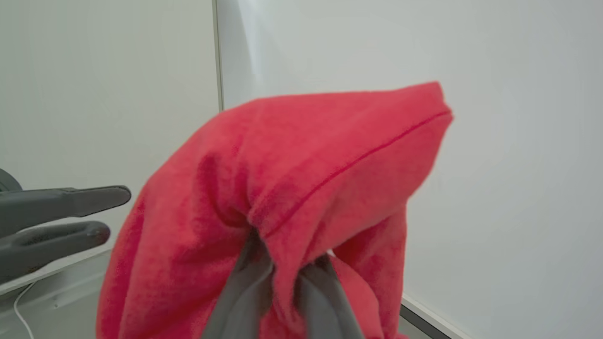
estimated depth of the spot at pixel (23, 13): 53.3 centimeters
farther target (the spot at pixel (535, 112), the spot at pixel (595, 36)): the spot at pixel (535, 112)
the spot at pixel (122, 151) depth estimate: 69.6 centimeters
the spot at pixel (523, 290) camera depth: 53.3 centimeters
